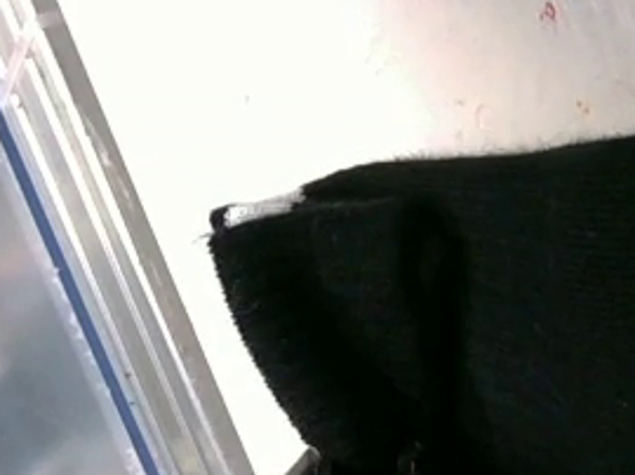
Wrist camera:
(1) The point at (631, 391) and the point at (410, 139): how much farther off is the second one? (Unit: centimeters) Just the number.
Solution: 3.4
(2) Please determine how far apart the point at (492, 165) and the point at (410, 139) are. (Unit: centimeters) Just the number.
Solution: 2.2
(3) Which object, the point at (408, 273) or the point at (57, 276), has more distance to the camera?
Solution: point at (57, 276)
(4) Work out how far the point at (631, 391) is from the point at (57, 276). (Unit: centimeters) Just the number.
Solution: 25.0
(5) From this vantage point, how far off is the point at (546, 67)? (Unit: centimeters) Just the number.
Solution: 11.4
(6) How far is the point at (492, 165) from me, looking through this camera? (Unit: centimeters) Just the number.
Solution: 12.3
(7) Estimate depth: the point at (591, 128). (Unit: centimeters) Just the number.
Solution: 11.1
